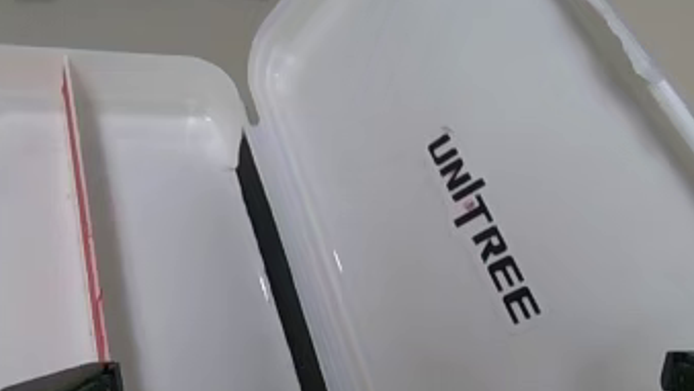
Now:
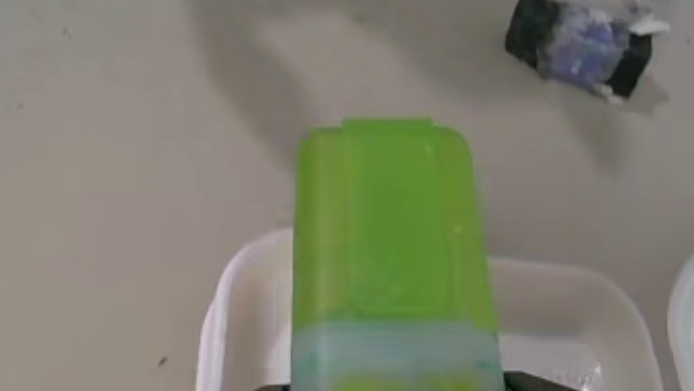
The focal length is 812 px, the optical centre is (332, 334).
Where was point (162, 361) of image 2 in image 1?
out of view
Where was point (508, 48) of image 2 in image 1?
out of view
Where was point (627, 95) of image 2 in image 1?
out of view
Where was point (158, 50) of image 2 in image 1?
out of view
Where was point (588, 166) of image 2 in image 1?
[231, 41]
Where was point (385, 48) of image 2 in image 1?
out of view
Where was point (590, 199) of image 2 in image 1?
[234, 61]
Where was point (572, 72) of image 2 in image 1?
out of view
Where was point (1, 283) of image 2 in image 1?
out of view
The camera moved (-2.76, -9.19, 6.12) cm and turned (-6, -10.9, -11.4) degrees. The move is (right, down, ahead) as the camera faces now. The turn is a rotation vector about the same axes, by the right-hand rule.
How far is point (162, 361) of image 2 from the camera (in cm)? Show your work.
In image 1: out of view, so can't triangulate
Estimated depth ≈ 17.1 cm
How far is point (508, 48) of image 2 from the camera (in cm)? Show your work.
In image 1: out of view, so can't triangulate
Estimated depth ≈ 23.3 cm
